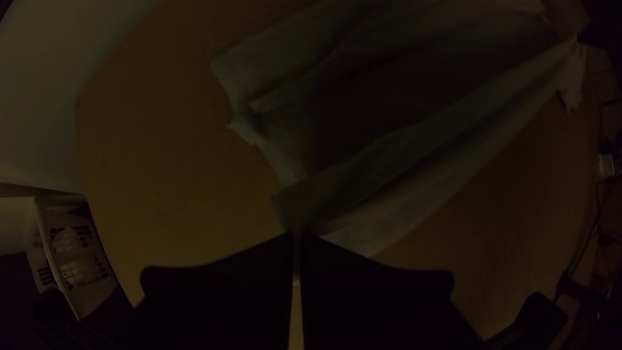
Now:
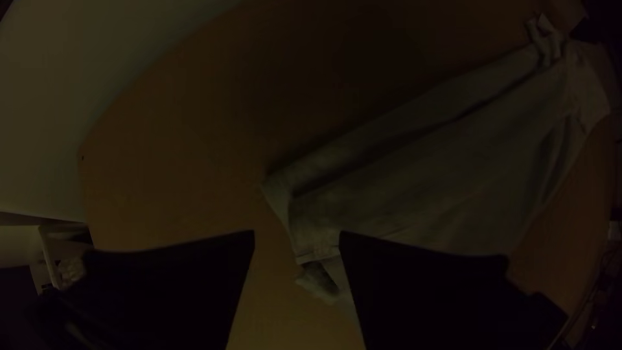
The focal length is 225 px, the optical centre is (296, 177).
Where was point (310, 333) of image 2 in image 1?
[255, 200]
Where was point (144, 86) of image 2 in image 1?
[137, 36]
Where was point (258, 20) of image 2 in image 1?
out of view
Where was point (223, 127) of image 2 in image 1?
[193, 44]
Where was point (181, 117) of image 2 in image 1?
[163, 47]
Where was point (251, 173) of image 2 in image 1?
[210, 67]
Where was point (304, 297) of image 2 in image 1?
[247, 157]
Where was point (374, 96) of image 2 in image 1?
[302, 7]
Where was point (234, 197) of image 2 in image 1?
[197, 85]
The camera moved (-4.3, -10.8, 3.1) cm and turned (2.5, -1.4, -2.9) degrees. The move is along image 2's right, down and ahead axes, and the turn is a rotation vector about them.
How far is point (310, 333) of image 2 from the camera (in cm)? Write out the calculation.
In image 1: (255, 200)
Lens distortion: too large to triangulate
Depth by eye ≈ 15.9 cm
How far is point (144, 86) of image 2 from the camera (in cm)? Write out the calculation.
In image 1: (137, 36)
Lens distortion: too large to triangulate
Depth by eye ≈ 21.1 cm
